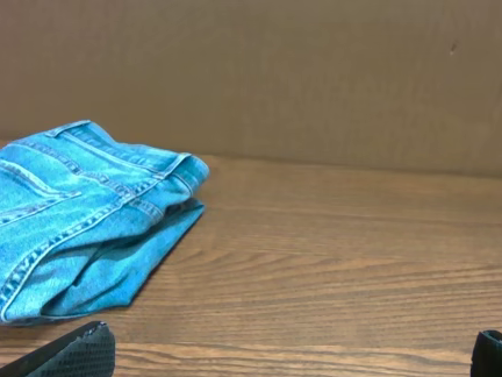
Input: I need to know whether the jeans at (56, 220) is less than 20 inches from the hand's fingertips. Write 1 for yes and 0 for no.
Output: 1
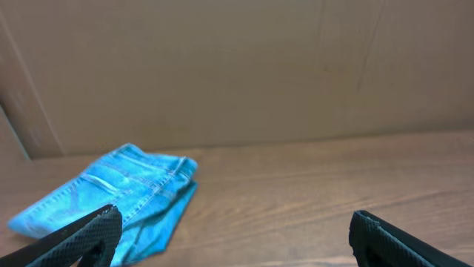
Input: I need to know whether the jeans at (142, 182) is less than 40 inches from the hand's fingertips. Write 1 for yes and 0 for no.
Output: 1
